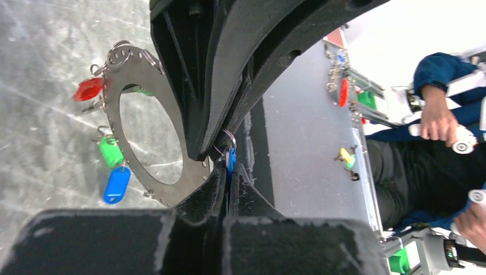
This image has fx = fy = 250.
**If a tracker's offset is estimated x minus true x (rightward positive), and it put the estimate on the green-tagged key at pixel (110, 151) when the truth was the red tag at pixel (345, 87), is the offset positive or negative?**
negative

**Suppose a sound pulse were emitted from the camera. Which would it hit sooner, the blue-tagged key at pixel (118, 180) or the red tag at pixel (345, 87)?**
the blue-tagged key

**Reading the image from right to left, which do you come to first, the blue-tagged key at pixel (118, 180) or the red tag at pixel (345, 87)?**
the red tag

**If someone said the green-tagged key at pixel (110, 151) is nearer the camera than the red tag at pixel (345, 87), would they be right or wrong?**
right

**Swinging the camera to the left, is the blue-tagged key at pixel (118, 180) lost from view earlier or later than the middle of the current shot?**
later

